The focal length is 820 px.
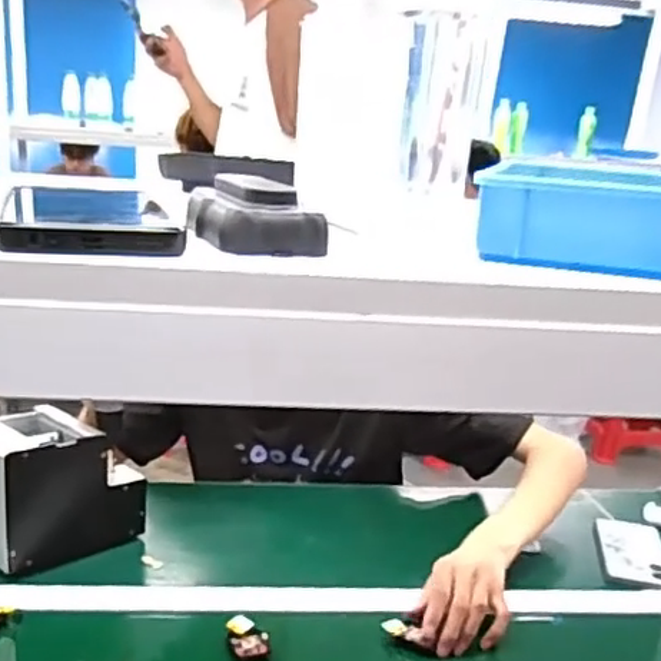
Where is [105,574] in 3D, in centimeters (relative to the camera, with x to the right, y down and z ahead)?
(-25.8, 28.2, 87.7)

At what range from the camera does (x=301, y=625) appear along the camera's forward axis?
0.81 m

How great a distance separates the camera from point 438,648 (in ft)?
2.55

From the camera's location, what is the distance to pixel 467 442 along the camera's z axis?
1147mm

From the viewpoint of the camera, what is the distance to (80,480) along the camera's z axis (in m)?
0.86

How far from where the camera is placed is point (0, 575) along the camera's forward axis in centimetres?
81.8

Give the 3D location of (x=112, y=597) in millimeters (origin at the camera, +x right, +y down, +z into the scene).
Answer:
(-233, 287, 816)

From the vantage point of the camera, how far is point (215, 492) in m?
1.20

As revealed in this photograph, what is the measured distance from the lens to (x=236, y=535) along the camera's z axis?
105.5 centimetres

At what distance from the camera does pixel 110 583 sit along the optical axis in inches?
34.41

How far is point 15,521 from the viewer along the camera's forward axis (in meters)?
0.81

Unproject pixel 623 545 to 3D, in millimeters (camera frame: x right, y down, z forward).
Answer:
(366, 282, 1031)
